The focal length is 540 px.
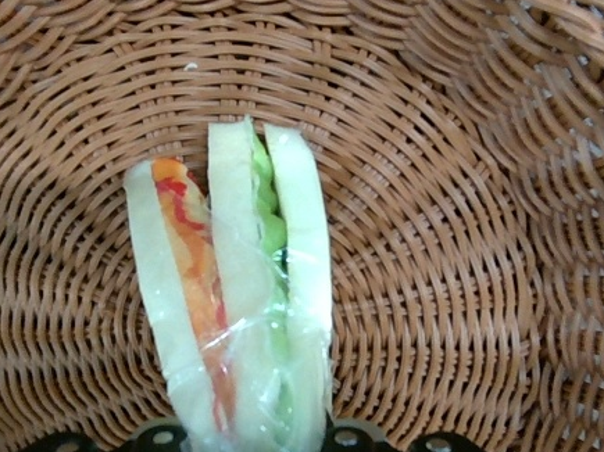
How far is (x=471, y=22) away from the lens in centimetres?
14.4

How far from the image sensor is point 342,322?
187 mm

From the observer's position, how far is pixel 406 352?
0.19 m

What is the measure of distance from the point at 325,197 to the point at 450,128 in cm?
4.6

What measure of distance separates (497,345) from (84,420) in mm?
153

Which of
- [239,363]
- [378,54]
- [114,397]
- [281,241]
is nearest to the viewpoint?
[239,363]

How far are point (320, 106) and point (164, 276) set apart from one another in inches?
3.04

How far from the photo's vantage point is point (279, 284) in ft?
0.43

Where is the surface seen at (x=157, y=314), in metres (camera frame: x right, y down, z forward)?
(-0.034, 0.021, 0.128)

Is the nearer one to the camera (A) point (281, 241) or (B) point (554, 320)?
(A) point (281, 241)

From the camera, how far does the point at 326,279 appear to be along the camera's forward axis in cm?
13.8

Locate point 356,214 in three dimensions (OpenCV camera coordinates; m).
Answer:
(0.018, -0.004, 0.178)

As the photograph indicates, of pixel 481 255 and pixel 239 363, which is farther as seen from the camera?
pixel 481 255

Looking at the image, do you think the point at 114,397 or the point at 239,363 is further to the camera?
the point at 114,397

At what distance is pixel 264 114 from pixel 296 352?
0.09m

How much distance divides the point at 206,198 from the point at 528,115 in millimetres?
96

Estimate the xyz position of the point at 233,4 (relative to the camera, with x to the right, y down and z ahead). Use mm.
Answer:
(-21, -69, 168)

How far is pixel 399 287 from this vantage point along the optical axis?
0.18 metres

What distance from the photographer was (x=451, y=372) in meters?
0.19

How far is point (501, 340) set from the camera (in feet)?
0.60

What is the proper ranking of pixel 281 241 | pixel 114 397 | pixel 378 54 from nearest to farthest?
1. pixel 281 241
2. pixel 378 54
3. pixel 114 397

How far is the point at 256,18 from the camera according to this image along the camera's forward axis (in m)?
0.17
